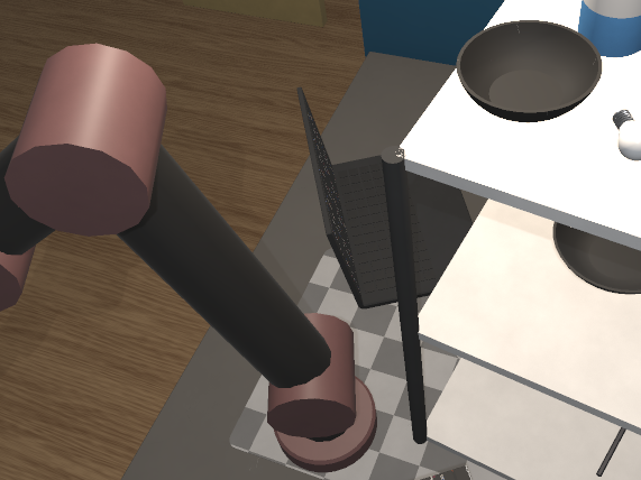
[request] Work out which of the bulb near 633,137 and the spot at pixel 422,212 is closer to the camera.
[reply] the bulb near 633,137
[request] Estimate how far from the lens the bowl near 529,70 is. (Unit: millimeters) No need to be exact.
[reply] 642 mm
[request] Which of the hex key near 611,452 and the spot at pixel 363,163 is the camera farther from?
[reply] the spot at pixel 363,163
